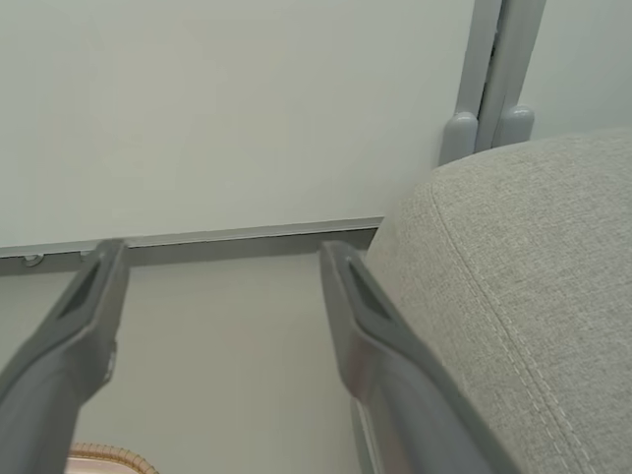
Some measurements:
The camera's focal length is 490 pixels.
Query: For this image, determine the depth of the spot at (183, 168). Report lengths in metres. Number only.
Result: 0.638
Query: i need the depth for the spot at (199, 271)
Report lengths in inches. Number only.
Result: 29.7
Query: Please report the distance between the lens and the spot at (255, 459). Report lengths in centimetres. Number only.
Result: 53.7
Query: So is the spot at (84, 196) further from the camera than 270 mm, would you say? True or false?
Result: True.
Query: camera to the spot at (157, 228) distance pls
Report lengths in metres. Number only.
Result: 0.697
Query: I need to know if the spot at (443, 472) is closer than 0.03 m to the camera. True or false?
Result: False.
